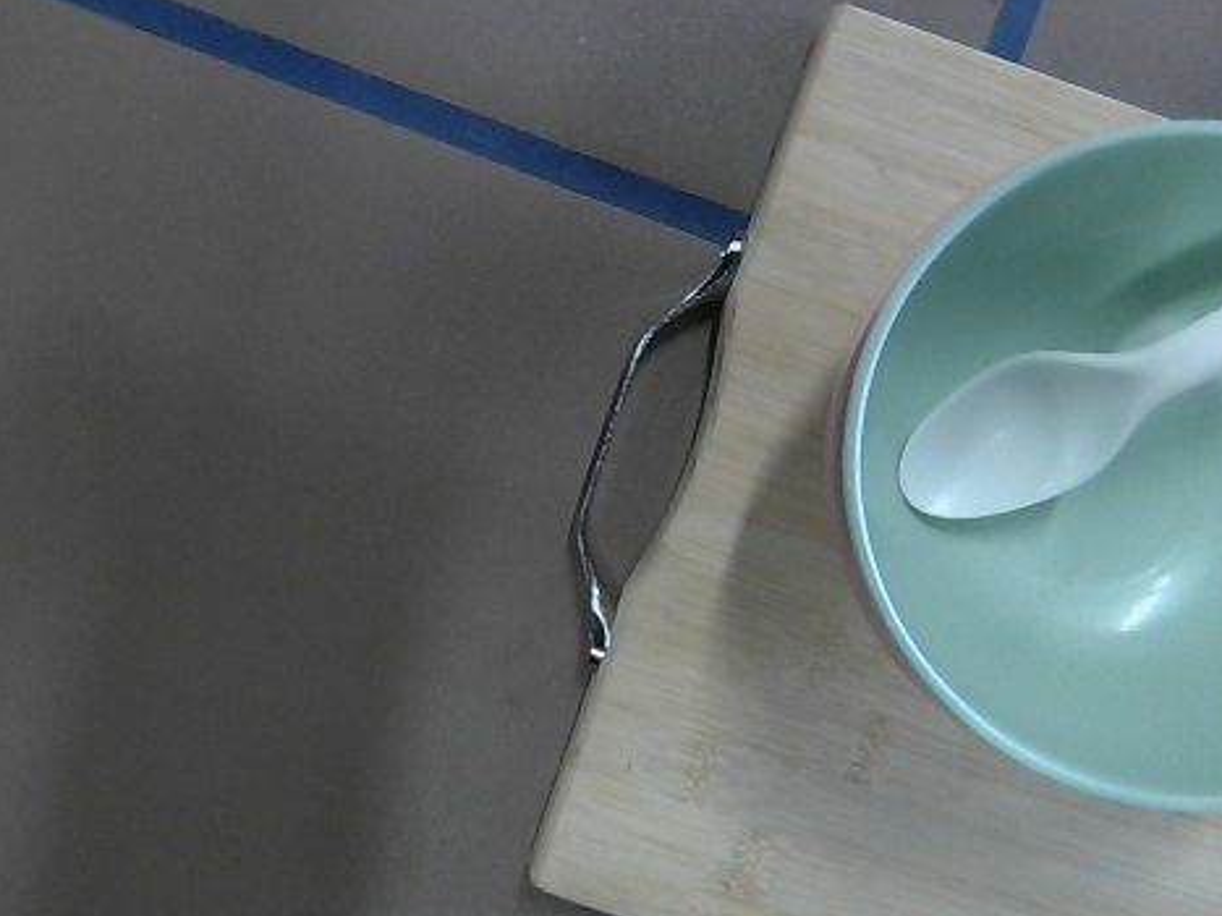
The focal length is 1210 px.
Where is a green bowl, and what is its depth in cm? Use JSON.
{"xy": [1184, 634], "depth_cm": 28.0}
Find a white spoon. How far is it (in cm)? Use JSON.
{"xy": [1037, 422], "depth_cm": 27.3}
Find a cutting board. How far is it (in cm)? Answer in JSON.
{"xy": [770, 802], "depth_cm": 31.2}
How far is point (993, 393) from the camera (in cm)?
27.4
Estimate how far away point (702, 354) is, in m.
0.316
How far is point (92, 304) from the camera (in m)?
0.312
